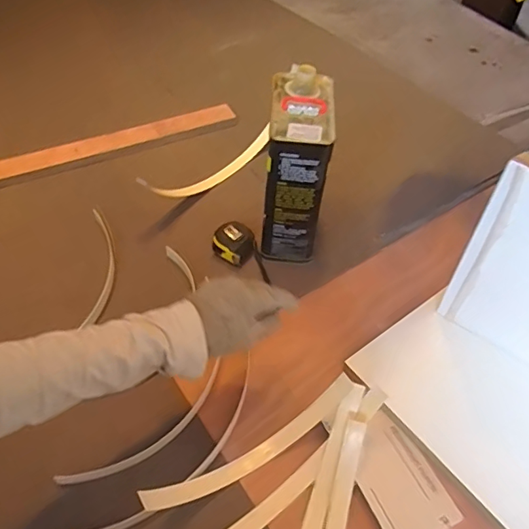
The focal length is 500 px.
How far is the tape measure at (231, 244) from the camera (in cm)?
83.2
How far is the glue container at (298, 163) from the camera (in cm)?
79.1
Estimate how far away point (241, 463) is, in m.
0.59
